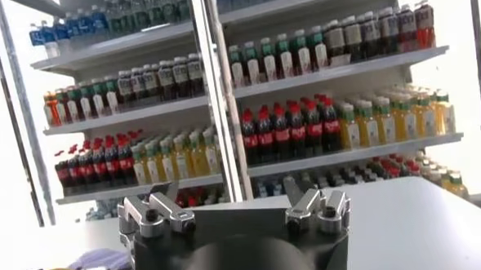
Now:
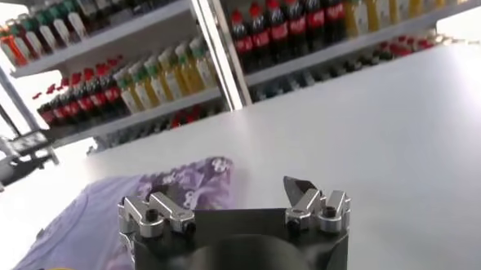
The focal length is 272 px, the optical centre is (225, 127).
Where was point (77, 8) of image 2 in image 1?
[115, 89]
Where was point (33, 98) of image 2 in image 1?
[55, 155]
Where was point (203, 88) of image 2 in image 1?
[208, 173]
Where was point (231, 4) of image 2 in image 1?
[244, 105]
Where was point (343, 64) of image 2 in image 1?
[339, 170]
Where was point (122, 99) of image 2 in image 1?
[133, 169]
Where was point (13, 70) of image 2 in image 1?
[46, 128]
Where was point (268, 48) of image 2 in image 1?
[271, 147]
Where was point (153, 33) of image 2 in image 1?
[174, 115]
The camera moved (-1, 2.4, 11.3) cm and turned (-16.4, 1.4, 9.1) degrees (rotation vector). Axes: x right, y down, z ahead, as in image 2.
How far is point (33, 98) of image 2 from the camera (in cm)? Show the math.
In image 1: (55, 155)
Lens distortion: small
Corrected for the turn = (55, 155) rotated by (16.4, -1.4, -9.1) degrees = (47, 104)
Disparity in x = 47 - 33 = 14 px
Pixels from centre = 47 - 225 = -178 px
Depth = (focal length * move right - pixels from centre * move ahead) / disparity = (272 * (-1) - (-178) * 11.3) / 14 = (-272 - (-2011.4)) / 14 = 1739.4 / 14 = 124.2 cm
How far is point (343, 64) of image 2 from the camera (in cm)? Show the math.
In image 1: (339, 170)
Lens distortion: small
Corrected for the turn = (339, 170) rotated by (16.4, -1.4, -9.1) degrees = (331, 74)
Disparity in x = 331 - 343 = -12 px
Pixels from centre = 331 - 225 = 106 px
Depth = (focal length * move right - pixels from centre * move ahead) / disparity = (272 * (-1) - 106 * 11.3) / (-12) = (-272 - 1197.8) / (-12) = -1469.8 / (-12) = 122.5 cm
